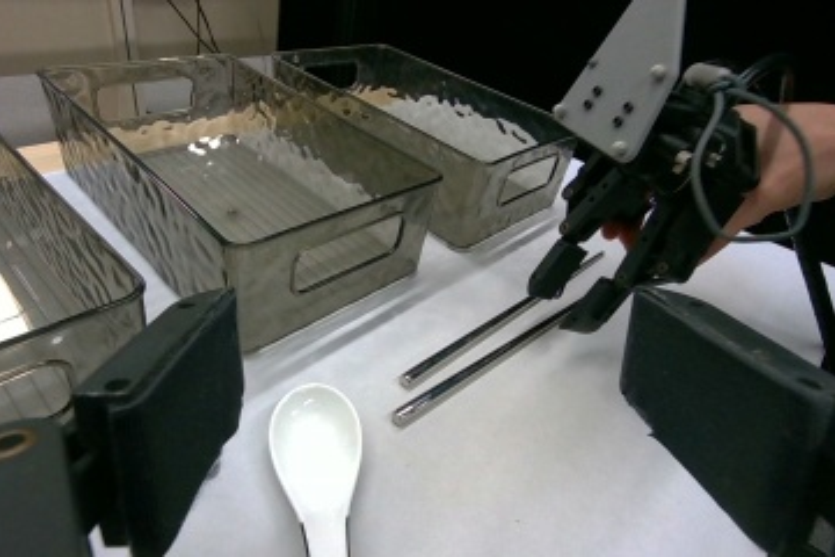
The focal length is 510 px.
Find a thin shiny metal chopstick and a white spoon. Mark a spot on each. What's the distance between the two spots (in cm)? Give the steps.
Thin shiny metal chopstick: pixel (430, 365), depth ~ 29.2 cm
White spoon: pixel (314, 432), depth ~ 24.4 cm
Offset across the image ~ 6.4 cm
Depth offset = 29.2 - 24.4 = 4.8 cm
Total distance = sqrt(offset across the image**2 + depth offset**2) = sqrt(6.4**2 + 4.8**2) = 8.0 cm
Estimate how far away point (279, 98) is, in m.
0.414
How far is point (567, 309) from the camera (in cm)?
35.5
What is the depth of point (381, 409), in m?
0.264
